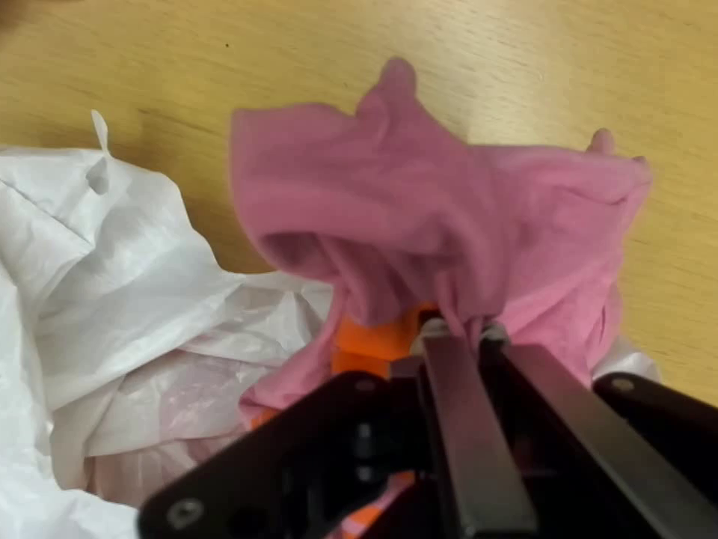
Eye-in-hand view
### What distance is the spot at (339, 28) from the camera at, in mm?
Approximately 292 millimeters.

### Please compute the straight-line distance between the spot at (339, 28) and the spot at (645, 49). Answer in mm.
About 175 millimeters.

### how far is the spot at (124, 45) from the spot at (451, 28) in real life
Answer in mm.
Estimated: 172 millimeters.

